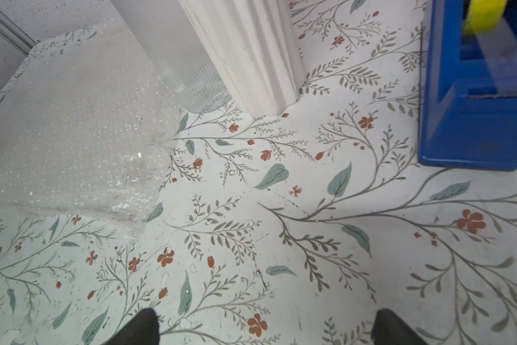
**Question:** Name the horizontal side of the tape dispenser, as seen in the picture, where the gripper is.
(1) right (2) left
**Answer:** 2

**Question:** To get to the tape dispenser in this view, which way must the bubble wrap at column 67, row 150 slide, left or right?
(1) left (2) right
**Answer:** 2

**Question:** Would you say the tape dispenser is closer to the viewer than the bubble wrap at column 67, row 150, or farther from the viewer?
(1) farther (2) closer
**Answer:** 2

